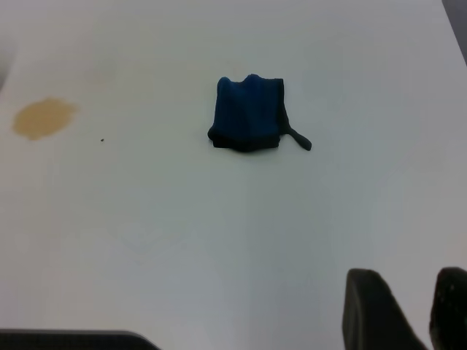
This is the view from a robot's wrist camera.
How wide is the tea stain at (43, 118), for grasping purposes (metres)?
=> roughly 0.086 m
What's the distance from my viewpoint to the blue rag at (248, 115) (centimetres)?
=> roughly 59.1 cm
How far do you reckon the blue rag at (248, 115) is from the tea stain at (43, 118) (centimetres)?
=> roughly 27.9 cm
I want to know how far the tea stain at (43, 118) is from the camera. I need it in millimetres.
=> roughly 608 mm
